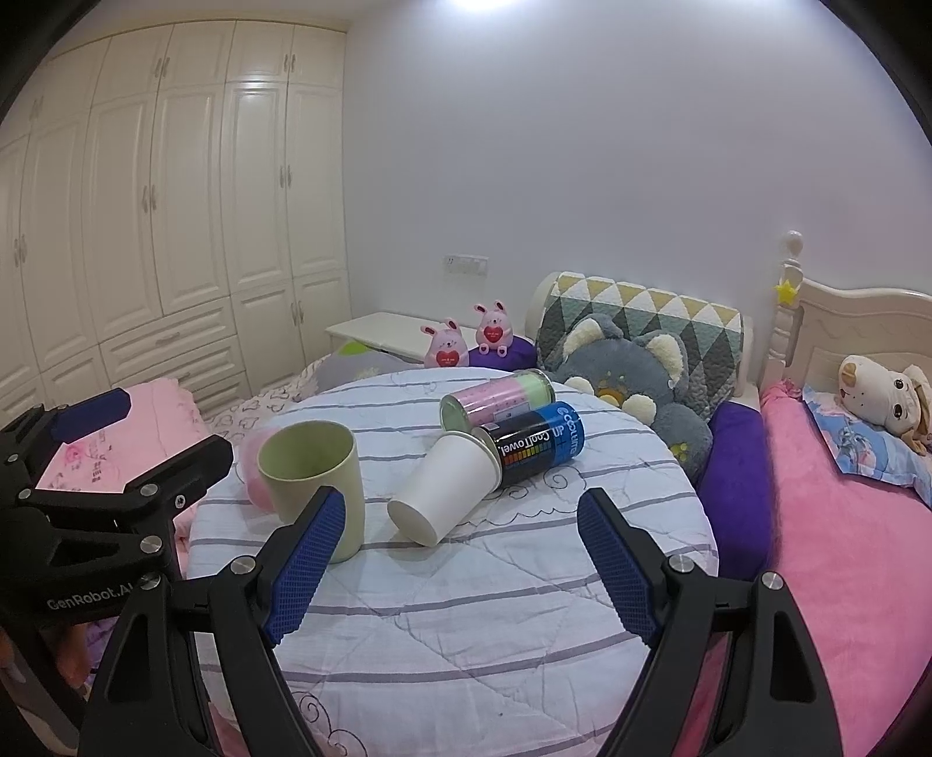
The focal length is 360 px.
- After a left-right flip of the image, is the pale green cup seen at [306, 456] to the left or right of the white paper cup seen at [461, 469]?
= right
- Panning which way, right or left, would bring the pale green cup seen at [306, 456] through the centre of the view before it exits?
= left
